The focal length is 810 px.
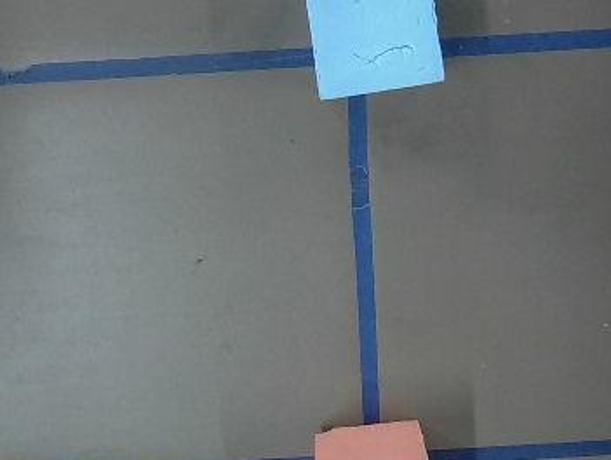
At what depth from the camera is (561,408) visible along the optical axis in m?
0.472

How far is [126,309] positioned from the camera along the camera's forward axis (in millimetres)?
467

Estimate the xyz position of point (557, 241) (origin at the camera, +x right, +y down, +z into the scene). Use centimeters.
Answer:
(14.2, 0.6, 45.1)

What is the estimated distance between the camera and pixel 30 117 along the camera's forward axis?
44.5cm

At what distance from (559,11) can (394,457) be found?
0.831 ft

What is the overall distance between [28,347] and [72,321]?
0.031 metres

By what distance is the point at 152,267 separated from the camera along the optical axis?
462 mm

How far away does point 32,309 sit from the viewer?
0.469m

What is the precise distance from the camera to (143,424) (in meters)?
0.483

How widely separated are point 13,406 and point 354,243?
0.223 meters

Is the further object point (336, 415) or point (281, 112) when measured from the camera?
point (336, 415)

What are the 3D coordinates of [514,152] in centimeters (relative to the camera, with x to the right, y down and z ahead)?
(11.5, -4.3, 44.0)

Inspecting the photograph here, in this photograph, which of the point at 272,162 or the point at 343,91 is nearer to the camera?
the point at 343,91

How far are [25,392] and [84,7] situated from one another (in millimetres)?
223

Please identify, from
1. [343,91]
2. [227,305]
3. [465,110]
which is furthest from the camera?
[227,305]

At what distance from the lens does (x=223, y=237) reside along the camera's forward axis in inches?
17.97

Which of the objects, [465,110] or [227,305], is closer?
[465,110]

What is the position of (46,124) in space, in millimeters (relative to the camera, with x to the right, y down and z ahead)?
(-141, -57, 446)

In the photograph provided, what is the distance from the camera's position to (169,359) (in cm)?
47.3

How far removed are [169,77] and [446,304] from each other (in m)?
0.199

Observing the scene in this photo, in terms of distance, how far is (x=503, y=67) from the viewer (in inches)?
16.96

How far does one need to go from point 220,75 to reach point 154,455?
22.7cm

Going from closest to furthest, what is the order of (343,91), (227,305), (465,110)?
1. (343,91)
2. (465,110)
3. (227,305)
